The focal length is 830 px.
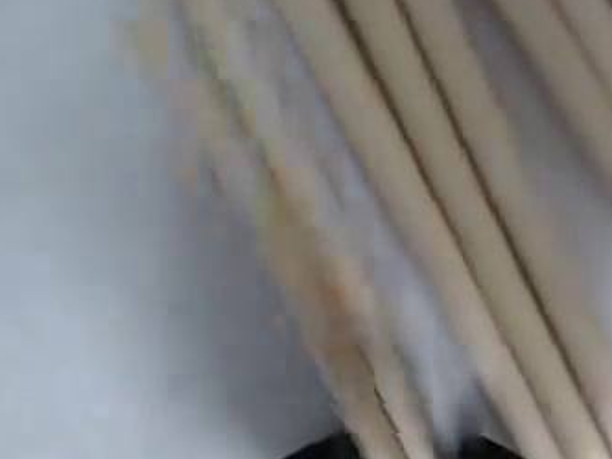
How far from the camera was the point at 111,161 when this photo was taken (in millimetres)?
130

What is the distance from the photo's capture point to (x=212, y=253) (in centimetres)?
13.3

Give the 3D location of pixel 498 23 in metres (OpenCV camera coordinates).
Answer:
(0.028, -0.030, 0.122)

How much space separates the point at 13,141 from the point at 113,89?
1.6 centimetres

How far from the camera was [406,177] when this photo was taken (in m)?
0.12

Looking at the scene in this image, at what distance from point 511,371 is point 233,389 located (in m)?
0.05

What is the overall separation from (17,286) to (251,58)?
0.05 metres

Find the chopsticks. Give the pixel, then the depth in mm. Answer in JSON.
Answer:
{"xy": [459, 240], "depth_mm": 126}

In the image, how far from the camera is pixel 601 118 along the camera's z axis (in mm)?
122

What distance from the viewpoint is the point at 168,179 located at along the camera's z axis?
0.13 meters

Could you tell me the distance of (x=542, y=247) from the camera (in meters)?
0.13

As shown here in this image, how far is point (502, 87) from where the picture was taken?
0.12 metres

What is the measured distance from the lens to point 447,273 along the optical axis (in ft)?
0.41

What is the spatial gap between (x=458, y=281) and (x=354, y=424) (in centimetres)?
2.9

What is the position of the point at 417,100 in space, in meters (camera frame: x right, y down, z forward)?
(0.016, -0.019, 0.121)
